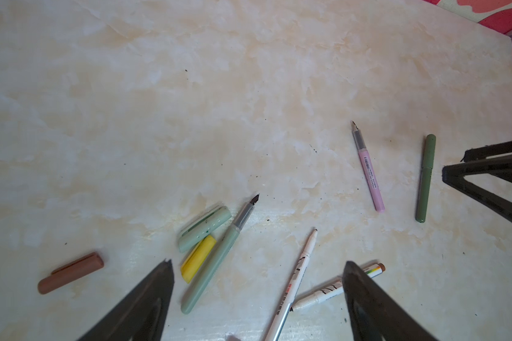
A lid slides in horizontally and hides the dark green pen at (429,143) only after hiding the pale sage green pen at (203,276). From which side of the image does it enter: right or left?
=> Left.
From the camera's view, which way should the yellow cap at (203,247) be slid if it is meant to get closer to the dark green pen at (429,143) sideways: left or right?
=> Right.
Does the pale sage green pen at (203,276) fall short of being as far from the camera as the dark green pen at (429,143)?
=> Yes.
